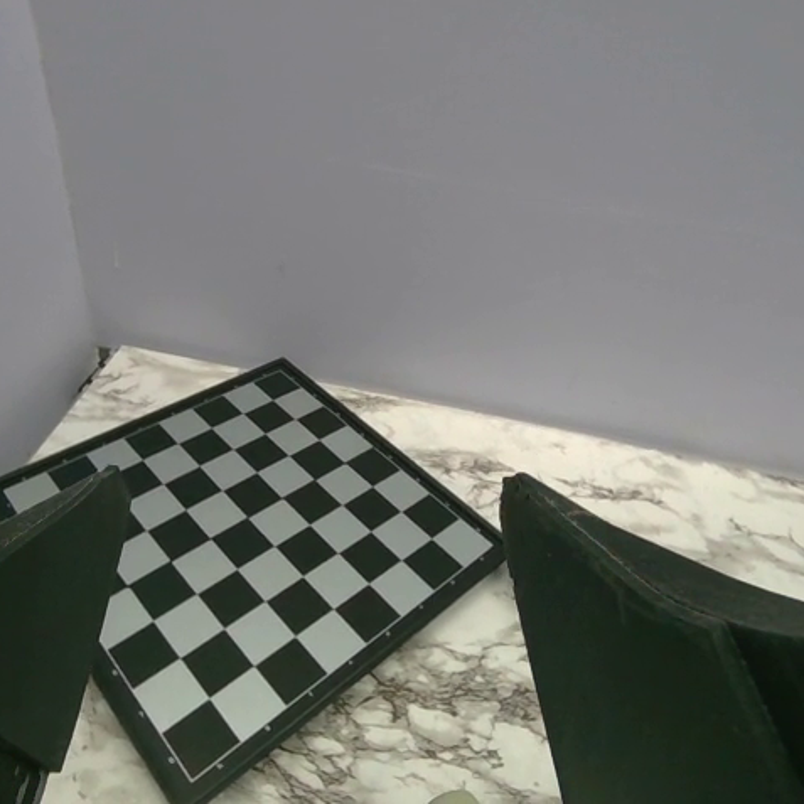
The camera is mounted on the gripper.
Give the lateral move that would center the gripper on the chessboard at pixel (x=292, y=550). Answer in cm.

Left by 3.1 cm.

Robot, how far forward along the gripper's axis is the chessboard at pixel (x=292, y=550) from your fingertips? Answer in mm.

166 mm.

